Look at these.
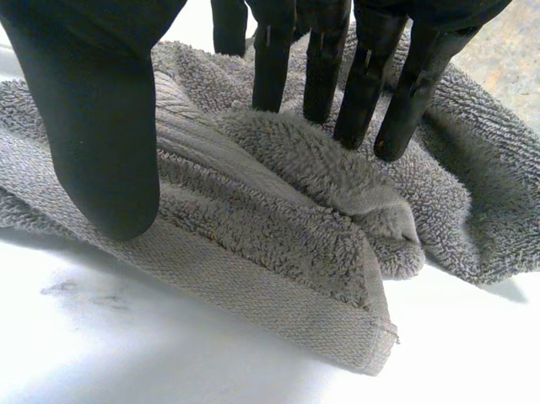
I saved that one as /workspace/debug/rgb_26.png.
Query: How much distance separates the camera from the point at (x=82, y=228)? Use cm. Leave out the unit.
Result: 11.5
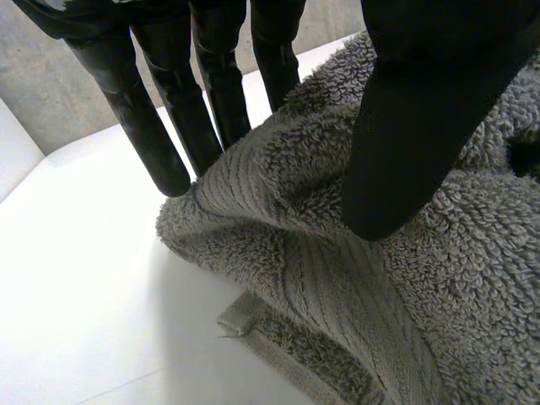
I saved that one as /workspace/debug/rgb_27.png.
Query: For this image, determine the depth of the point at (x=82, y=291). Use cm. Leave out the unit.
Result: 26.4
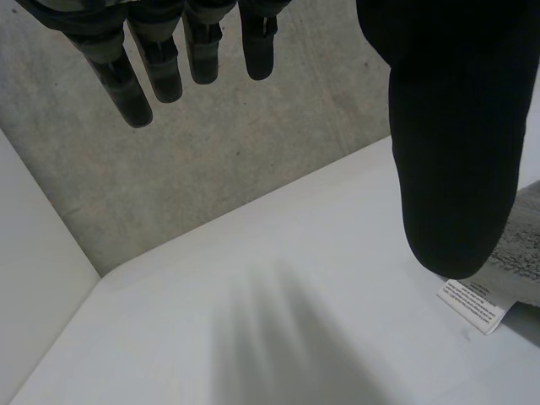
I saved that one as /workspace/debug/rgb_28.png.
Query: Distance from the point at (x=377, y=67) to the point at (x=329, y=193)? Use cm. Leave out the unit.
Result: 30.1
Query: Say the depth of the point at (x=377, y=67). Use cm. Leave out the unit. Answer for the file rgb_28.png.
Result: 64.9
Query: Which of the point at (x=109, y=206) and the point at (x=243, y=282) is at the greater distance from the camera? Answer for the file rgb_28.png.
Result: point at (x=109, y=206)
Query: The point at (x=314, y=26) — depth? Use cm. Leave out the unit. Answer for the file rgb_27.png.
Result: 57.5
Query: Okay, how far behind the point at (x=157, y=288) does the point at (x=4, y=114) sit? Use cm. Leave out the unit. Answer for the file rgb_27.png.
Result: 25.1
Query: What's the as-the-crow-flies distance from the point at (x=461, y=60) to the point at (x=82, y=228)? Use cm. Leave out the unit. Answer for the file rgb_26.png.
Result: 75.1
